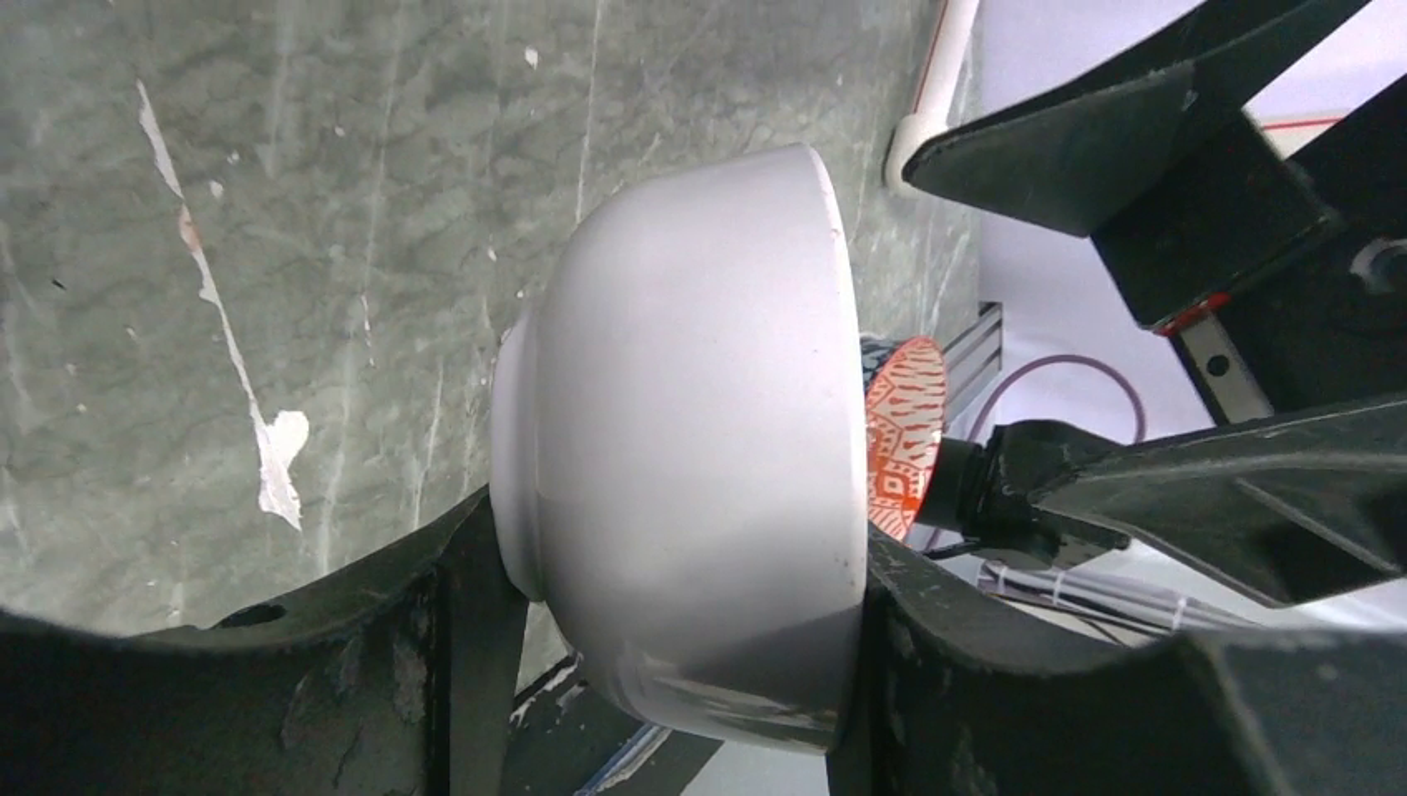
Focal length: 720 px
Prompt: What's the real length of the round ceramic bowl at pixel (676, 485), longest dimension? (in centimeters)
Response: 8.3cm

